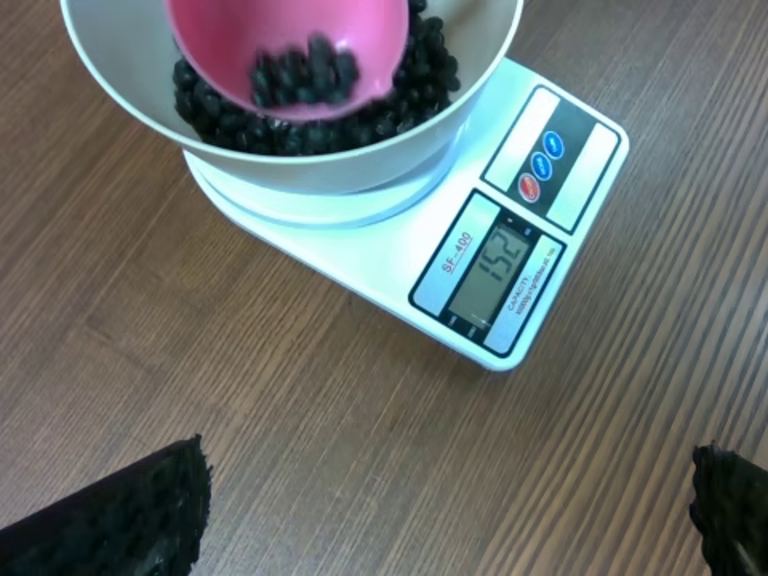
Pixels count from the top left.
sideways and up-down TCP shift to the bowl located at (x=120, y=34)	left: 13 cm, then up: 7 cm
the scale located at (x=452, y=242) distance from fingertips	17 cm
the bowl located at (x=120, y=34) offset from fingertips along pointing direction	15 cm
